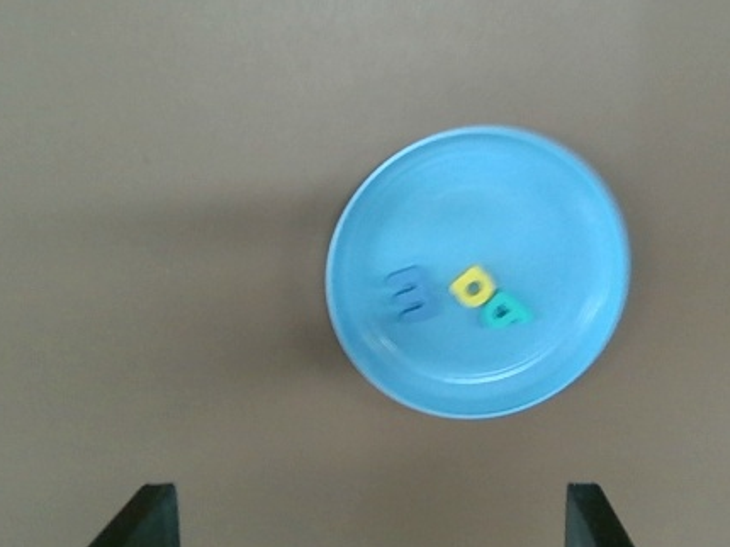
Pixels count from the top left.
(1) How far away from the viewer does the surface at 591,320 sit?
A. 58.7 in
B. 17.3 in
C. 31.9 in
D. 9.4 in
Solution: B
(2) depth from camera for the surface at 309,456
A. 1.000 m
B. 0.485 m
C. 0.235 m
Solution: B
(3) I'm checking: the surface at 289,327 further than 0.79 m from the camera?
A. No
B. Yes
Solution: A
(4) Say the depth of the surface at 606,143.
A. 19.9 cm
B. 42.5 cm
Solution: B
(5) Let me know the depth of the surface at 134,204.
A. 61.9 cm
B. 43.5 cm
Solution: B
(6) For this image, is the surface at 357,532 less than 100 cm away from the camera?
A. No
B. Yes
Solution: B
